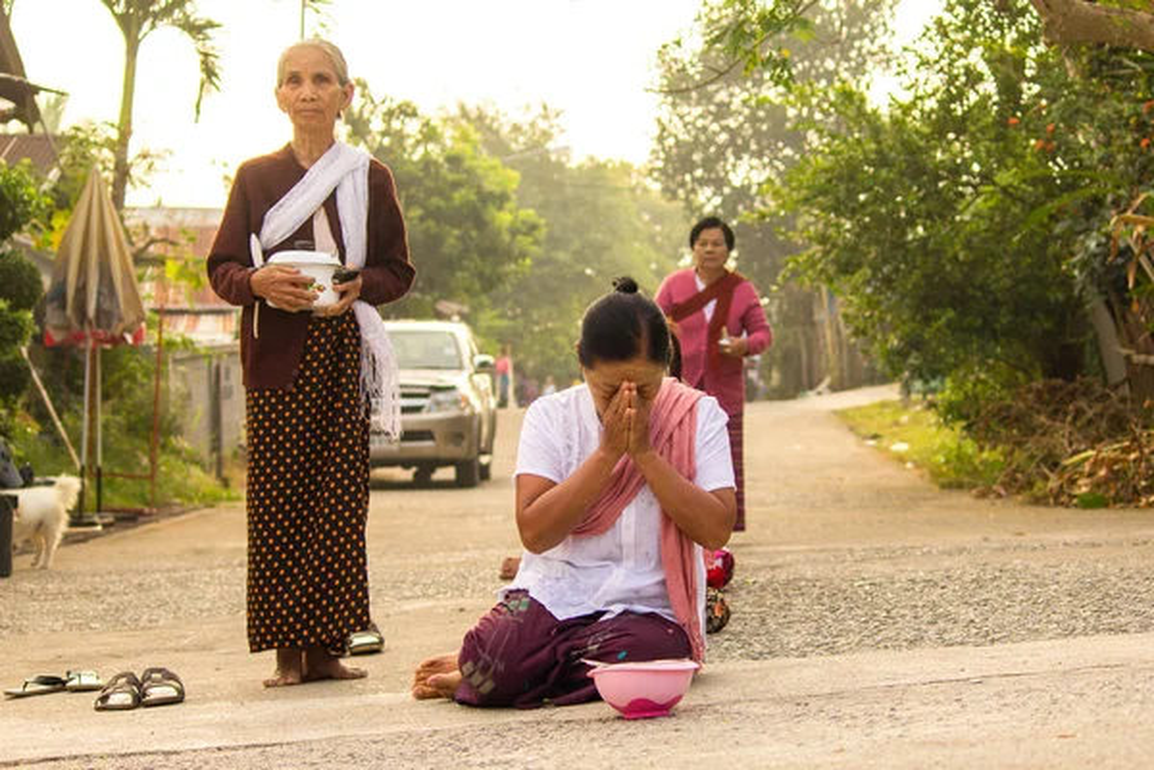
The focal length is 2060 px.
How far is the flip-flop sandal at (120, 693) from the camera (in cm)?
634.8
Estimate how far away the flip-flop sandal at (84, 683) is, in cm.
699.6
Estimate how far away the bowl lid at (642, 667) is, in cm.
515.6
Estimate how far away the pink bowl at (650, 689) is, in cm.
516.4
